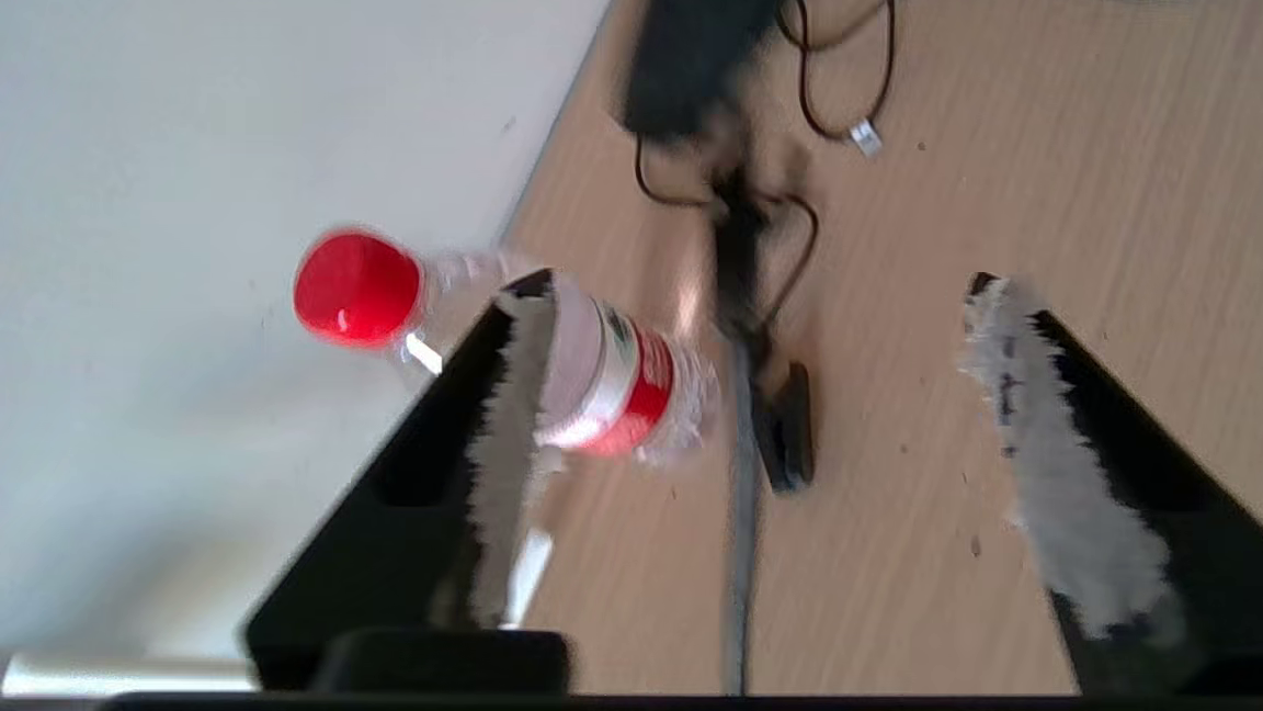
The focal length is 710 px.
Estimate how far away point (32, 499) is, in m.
0.300
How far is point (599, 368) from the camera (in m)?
0.265
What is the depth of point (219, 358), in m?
0.346
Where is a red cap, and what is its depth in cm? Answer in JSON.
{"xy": [357, 275], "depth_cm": 19.2}
